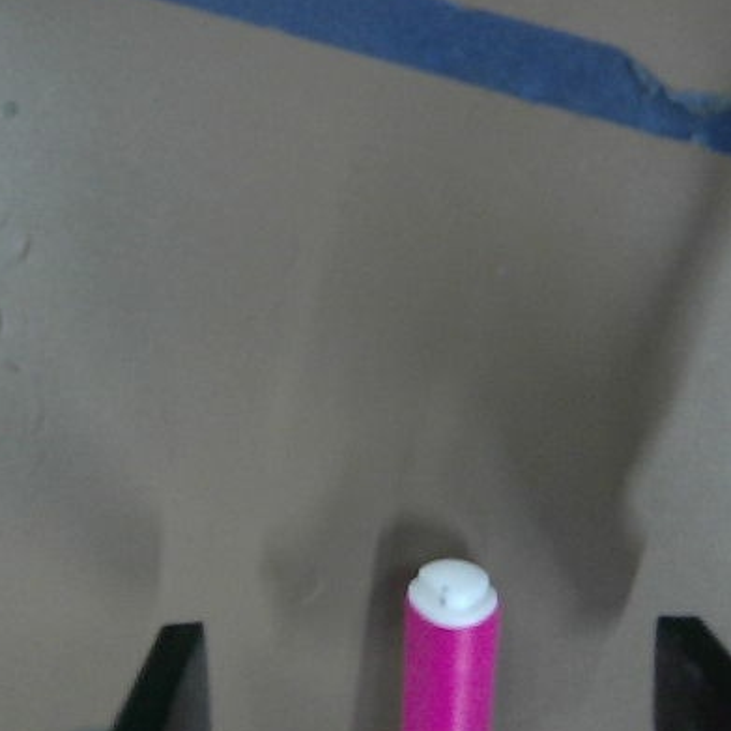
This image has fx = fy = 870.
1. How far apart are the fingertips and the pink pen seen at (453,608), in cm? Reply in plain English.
Straight-line range from the fingertips to the pink pen seen at (453,608): 2.0cm.
